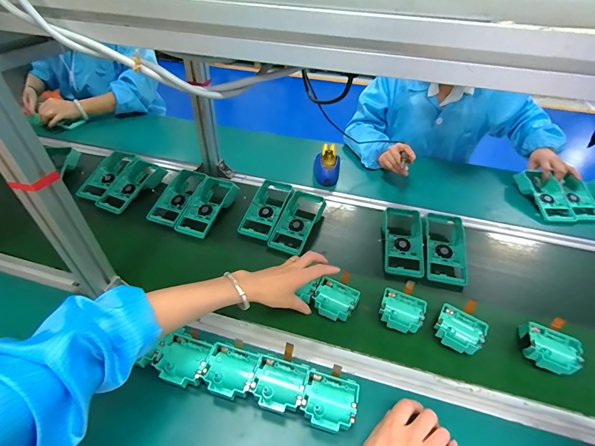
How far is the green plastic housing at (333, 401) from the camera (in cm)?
43.3
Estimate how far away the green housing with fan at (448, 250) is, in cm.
69.8
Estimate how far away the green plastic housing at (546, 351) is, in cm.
51.4
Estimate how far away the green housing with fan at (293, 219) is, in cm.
74.9
